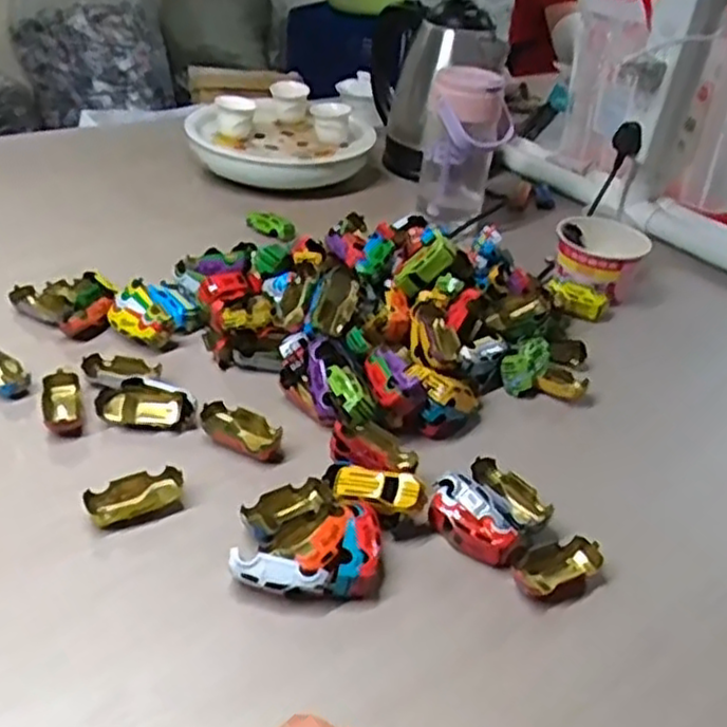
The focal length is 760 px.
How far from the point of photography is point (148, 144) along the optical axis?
1.031 metres

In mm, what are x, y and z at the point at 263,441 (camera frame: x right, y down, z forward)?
(-75, 59, 576)

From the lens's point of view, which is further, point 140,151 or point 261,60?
point 261,60

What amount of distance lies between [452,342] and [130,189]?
19.03 inches

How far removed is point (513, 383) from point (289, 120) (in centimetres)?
57.1

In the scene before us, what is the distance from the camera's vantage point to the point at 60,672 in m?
0.421

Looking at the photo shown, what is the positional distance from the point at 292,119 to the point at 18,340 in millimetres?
534

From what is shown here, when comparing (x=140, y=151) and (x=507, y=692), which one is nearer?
(x=507, y=692)

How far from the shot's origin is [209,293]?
68.4 centimetres

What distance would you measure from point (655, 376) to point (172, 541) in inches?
19.44

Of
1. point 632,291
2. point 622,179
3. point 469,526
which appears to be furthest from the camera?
point 622,179

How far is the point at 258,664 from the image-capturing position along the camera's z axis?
0.437 metres

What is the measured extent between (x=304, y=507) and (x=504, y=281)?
0.334 metres

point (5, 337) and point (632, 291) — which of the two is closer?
point (5, 337)

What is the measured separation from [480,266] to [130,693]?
0.516 m

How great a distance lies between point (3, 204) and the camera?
2.754 feet

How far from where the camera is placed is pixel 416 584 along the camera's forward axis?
19.25 inches

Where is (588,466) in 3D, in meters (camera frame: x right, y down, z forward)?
(0.200, 0.092, 0.681)

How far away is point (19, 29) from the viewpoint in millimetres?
2123

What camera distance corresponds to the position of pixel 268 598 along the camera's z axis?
0.470m

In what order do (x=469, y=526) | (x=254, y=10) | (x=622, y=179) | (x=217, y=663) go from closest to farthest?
1. (x=217, y=663)
2. (x=469, y=526)
3. (x=622, y=179)
4. (x=254, y=10)

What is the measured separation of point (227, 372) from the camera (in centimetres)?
66.0

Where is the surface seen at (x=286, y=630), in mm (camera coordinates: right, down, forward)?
(-46, 159, 456)
